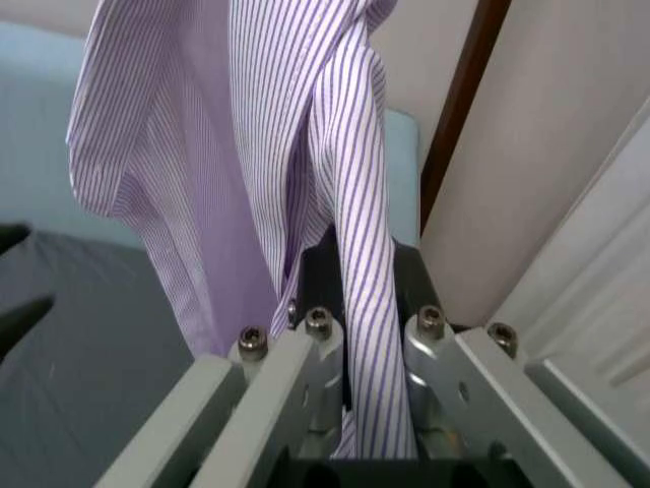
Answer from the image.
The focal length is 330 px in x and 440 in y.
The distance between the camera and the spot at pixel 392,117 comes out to 27.5 inches.
